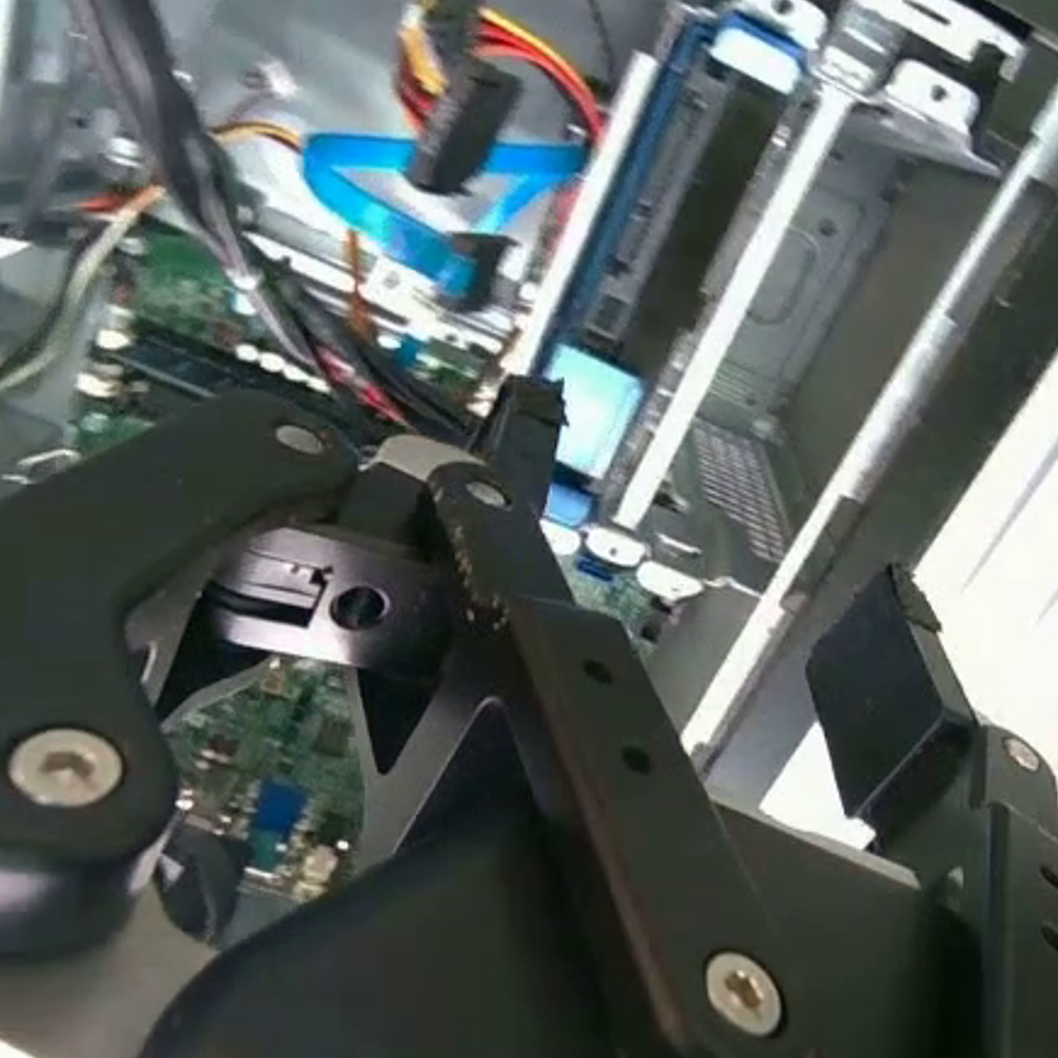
Quick check: width of the black connector located at (473,108), in centimetres? Answer in JSON.
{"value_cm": 1.2}
Can u tell how long the black connector located at (473,108) is
Measure in centimetres. Answer in JSON.
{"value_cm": 2.5}
